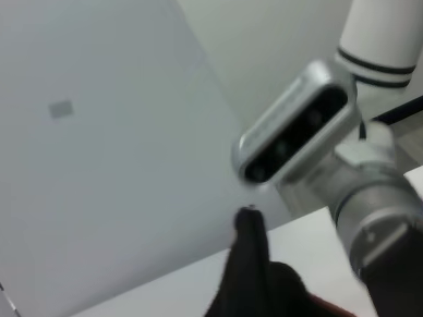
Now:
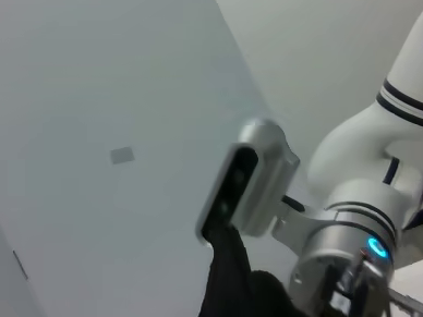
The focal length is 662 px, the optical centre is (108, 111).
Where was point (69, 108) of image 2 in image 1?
[2, 63]
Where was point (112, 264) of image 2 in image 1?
[56, 217]
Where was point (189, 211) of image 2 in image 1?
[130, 161]
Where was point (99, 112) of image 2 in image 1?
[35, 66]
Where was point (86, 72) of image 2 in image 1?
[19, 25]
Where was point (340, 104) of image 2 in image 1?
[266, 37]
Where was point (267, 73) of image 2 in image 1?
[196, 9]
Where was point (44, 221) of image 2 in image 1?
out of view
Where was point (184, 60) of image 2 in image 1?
[120, 9]
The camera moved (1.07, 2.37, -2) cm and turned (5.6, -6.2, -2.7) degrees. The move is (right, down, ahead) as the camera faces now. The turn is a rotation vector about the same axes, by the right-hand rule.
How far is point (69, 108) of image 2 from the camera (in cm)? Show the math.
In image 1: (2, 63)
Lens distortion: small
With the camera's turn undone = (2, 63) rotated by (-5.6, 6.2, 2.7) degrees = (76, 125)
Shift in y = 125 - 108 = 17 px
Pixels from centre = 125 - 111 = 14 px
Depth = (focal length * move down - pixels from centre * move ahead) / shift = (662 * 2.37 - 14 * (-2)) / 17 = (1568.94 - (-28)) / 17 = 1596.94 / 17 = 93.9 cm
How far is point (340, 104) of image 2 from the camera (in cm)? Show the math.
In image 1: (266, 37)
Lens distortion: small
With the camera's turn undone = (266, 37) rotated by (-5.6, 6.2, 2.7) degrees = (345, 110)
Shift in y = 110 - 104 = 6 px, too small to triangulate
Depth: about 217.9 cm
